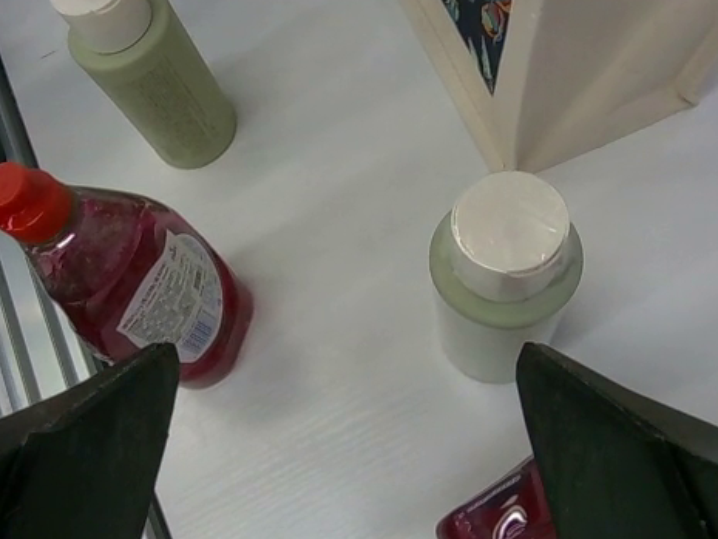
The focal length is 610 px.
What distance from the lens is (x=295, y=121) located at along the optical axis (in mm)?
476

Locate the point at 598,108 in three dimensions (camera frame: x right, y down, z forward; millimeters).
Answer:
(149, -100, 378)

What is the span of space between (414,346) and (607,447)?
29.6 centimetres

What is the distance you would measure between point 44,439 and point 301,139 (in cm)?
40.1

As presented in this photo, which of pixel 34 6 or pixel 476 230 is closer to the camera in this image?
pixel 476 230

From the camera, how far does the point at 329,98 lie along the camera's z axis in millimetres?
479

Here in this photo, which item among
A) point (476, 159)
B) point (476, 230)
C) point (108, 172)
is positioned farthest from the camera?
point (108, 172)

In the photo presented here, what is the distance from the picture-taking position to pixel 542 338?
0.300 m

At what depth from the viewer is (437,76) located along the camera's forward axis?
0.469 metres

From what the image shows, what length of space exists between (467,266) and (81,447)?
0.590 ft

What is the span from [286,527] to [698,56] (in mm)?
384

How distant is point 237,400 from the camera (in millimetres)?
400

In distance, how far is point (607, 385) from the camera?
0.372 feet

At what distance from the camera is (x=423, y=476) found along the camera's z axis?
14.29 inches

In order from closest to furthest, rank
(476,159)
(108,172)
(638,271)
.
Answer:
(638,271) → (476,159) → (108,172)

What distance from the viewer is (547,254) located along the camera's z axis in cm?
24.0

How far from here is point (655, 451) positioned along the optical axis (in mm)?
83

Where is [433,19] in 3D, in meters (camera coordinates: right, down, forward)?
(0.058, -0.195, 0.473)

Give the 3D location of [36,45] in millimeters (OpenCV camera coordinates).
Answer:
(-300, -208, 558)

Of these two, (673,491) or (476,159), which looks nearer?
(673,491)

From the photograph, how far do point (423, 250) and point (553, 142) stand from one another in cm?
10.9

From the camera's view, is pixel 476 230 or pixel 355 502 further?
pixel 355 502

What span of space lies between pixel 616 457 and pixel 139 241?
24.6 cm
